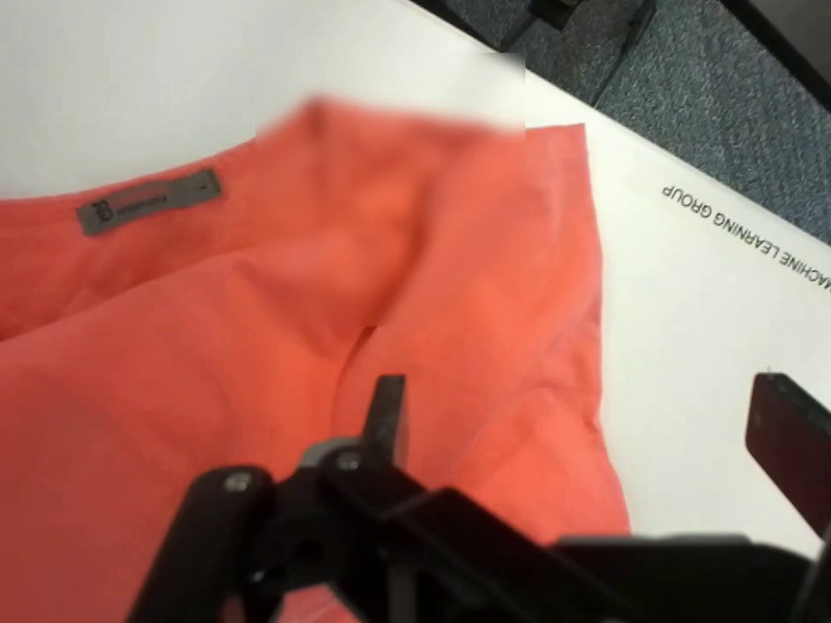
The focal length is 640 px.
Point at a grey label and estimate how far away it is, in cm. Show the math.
Location: (150, 202)
Opposite edges: (78, 222), (218, 178)
Size in the image = √((218 − 78)² + (222 − 178)²) = 147 px
True size ≈ 6.5 cm
Distance from the camera = focal length × true size / size in the image = 640 × 6.5 / 147 = 28.3 cm
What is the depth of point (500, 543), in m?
0.087
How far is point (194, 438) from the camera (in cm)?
29.4
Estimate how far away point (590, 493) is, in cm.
30.6
